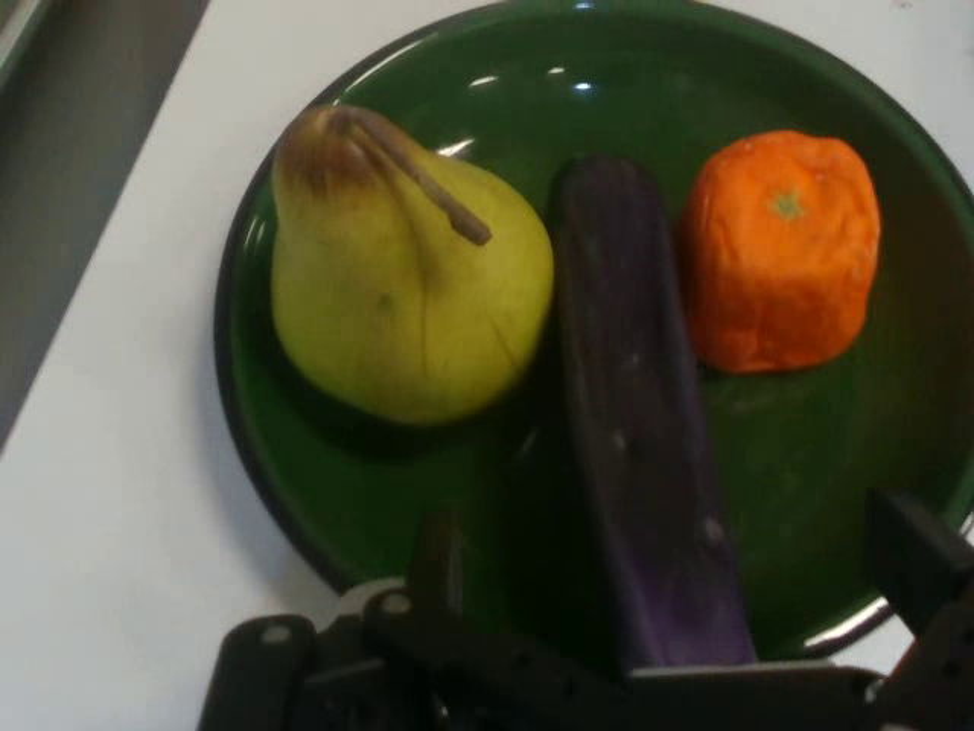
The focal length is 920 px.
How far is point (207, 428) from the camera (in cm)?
27.8
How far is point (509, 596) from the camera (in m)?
0.251
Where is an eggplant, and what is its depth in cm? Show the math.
Location: (644, 450)
Edges: (570, 429), (702, 403)
Size in pixels = √((702 - 570)² + (429 - 403)²) = 135 px
True size ≈ 3.4 cm
Distance from the camera = focal length × true size / size in pixels = 920 × 3.4 / 135 = 23.2 cm
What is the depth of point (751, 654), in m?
0.199
